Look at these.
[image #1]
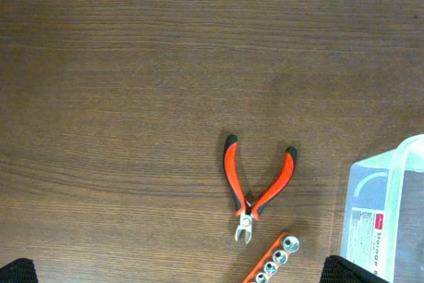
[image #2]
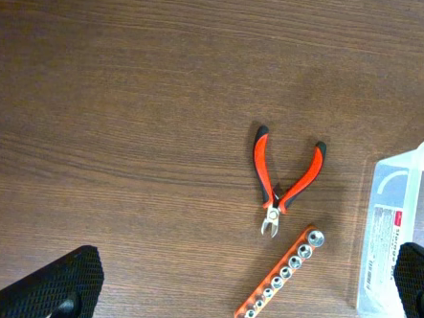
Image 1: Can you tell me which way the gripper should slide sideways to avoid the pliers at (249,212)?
Left
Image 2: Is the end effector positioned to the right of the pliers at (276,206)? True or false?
False
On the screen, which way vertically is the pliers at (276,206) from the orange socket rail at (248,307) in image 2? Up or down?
Up
